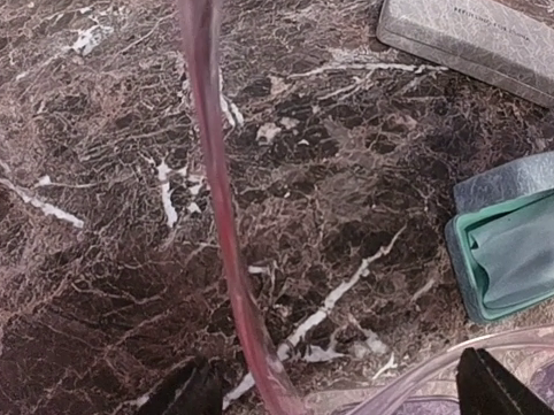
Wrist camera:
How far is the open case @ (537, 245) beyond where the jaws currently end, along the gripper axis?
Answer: Looks like 123 millimeters.
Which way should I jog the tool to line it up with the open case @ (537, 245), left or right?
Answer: My answer: right.
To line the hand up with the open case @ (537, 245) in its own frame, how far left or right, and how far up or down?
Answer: Shift 128 millimeters to the right and 51 millimeters down.
